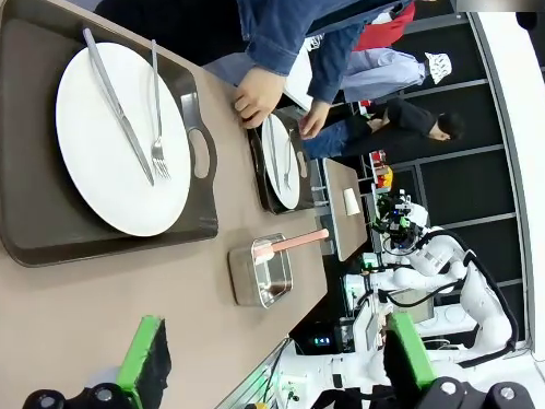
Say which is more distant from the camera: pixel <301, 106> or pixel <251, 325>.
pixel <301, 106>
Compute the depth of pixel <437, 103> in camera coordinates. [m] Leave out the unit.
3.68
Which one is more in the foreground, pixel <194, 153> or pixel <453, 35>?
pixel <194, 153>
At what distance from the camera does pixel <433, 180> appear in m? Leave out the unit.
3.74
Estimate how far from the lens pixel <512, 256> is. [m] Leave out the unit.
3.42
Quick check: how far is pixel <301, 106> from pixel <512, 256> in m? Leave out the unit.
3.09
